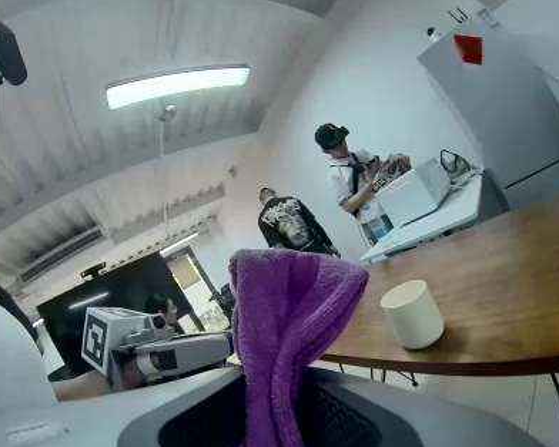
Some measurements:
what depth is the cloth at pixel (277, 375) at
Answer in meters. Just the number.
0.08
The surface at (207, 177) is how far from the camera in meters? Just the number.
4.32
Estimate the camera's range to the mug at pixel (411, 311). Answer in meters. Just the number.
0.30
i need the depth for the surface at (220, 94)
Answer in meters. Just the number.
2.61
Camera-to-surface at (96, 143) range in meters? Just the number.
1.97
